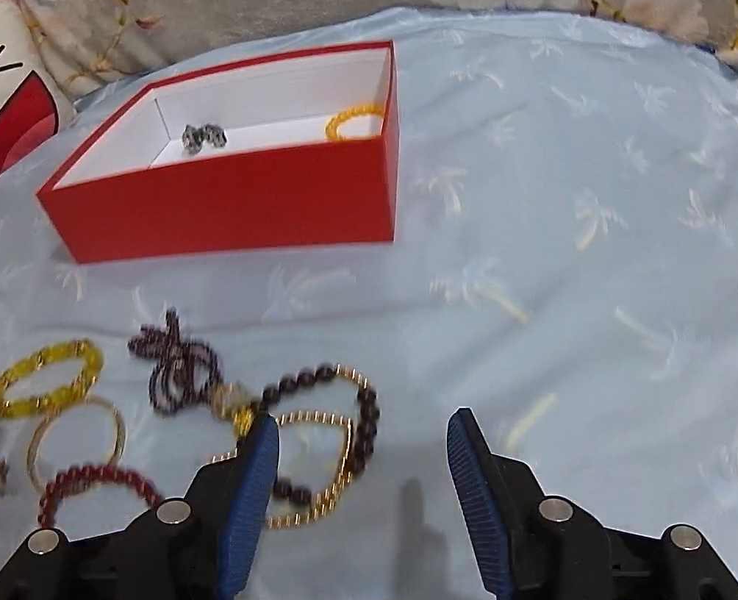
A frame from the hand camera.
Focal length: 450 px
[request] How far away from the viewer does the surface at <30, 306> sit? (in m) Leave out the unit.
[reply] 0.26
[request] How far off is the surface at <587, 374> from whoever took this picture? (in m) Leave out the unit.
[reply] 0.18
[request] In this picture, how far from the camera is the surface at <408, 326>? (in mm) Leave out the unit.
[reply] 210
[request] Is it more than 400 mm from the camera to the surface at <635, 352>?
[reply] no
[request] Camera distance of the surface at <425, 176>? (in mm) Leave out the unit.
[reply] 295
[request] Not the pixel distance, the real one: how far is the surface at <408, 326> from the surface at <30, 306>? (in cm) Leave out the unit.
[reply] 26
